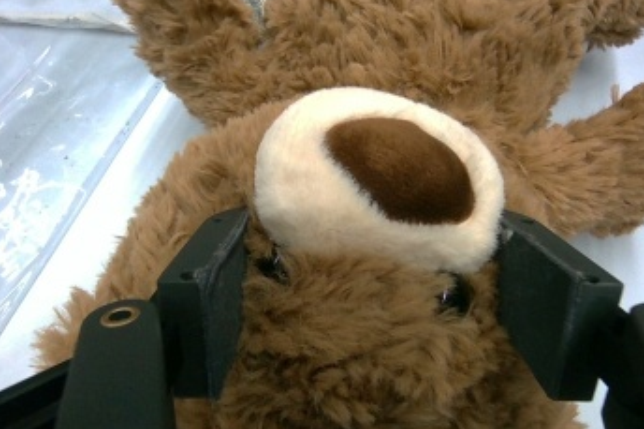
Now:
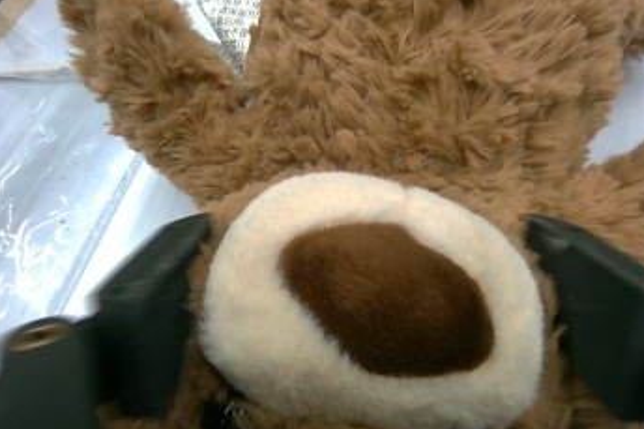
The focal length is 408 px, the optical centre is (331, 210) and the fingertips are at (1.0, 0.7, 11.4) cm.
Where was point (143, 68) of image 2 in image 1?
out of view
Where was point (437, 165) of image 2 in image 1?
[429, 99]
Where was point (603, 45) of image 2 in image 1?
[569, 20]
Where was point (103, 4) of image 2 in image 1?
out of view
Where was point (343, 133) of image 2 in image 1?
[355, 66]
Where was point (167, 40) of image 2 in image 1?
out of view
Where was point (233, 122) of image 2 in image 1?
[250, 57]
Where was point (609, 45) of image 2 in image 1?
[574, 23]
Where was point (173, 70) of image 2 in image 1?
[204, 0]
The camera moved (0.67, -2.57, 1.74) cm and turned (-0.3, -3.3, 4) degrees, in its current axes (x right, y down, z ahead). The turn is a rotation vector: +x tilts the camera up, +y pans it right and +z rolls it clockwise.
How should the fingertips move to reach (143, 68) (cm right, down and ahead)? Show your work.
Match in image 1: out of view, so can't triangulate
Depth ≈ 10.6 cm
Right of the camera = (x − centre x) × depth ÷ focal length = (143 − 331) × 10.6 ÷ 408 = -4.9 cm
Down from the camera = (y − centre y) × depth ÷ focal length = (68 − 210) × 10.6 ÷ 408 = -3.7 cm
From the fingertips = (right, down, depth) − fingertips = (-4.9, -3.7, 10.6) − (1.0, 0.7, 11.4) = (-5.9, -4.4, -0.8) cm
If I closed now, would that point be between the fingertips? no
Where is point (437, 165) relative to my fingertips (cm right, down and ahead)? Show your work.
Match in image 1: (429, 99)
Lens distortion: small
Without the rotation = (429, 99) rotated by (0.3, 3.3, -4) degrees = (446, 87)
Shift in y = 87 − 165 = -78 px
Pixels from centre = 87 − 210 = -123 px
Depth = (focal length × move down − pixels from centre × move ahead) ÷ shift = (408 × (-2.57) − (-123) × 1.74) ÷ (-78) = (-1048.56 − (-214.02)) ÷ (-78) = -834.54 ÷ (-78) = 10.7 cm
Right of the camera = (x − centre x) × depth ÷ focal length = (437 − 331) × 10.7 ÷ 408 = 2.8 cm
Down from the camera = (y − centre y) × depth ÷ focal length = (165 − 210) × 10.7 ÷ 408 = -1.2 cm
From the fingertips = (right, down, depth) − fingertips = (2.8, -1.2, 10.7) − (1.0, 0.7, 11.4) = (1.8, -1.9, -0.7) cm
If I closed now, would that point be between the fingertips? no
